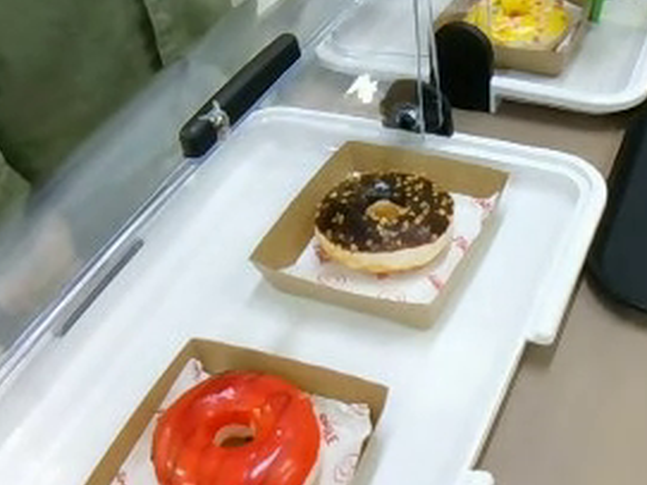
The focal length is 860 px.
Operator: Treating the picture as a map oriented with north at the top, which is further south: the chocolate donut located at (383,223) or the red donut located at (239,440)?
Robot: the red donut
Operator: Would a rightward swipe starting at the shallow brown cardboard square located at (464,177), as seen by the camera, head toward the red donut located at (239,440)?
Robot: no
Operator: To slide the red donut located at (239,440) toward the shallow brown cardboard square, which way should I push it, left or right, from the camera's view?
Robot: right
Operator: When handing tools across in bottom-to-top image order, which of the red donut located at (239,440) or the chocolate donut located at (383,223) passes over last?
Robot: the chocolate donut
